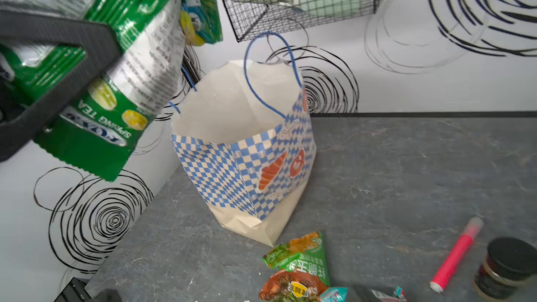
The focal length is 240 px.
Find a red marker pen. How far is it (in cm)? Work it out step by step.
Pixel: (445, 272)
Edge pixels: (434, 290), (480, 218)
Size in pixels = sqrt((480 - 434)^2 + (290 - 218)^2) = 85 px
Real size: about 13.6 cm
Depth = focal length * real size / size in pixels = 240 * 13.6 / 85 = 38.4 cm
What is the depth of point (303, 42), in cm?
64.9
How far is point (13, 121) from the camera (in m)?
0.112
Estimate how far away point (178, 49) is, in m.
0.137
